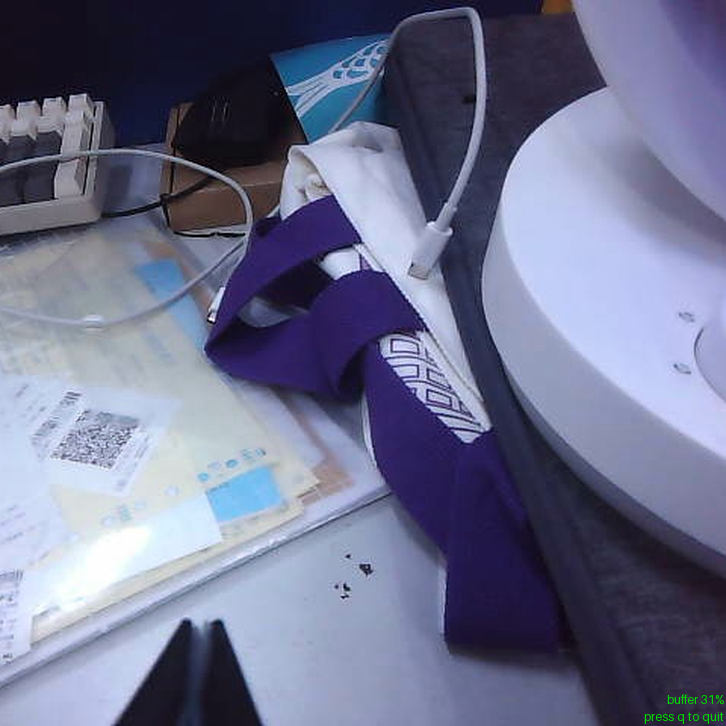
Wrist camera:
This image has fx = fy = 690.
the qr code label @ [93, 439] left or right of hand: left
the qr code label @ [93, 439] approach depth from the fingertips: 16.7 centimeters
